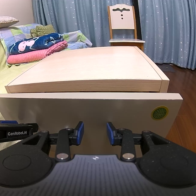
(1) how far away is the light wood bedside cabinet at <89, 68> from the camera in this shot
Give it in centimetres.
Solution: 24.6 centimetres
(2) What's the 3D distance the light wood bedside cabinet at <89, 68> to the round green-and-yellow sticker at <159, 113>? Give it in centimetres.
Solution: 17.3 centimetres
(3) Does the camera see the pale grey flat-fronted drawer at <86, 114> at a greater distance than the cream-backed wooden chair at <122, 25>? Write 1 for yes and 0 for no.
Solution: 0
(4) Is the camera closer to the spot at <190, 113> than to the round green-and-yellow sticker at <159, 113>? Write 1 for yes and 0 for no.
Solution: 0
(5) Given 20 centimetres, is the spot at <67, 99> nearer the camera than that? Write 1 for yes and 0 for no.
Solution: 1
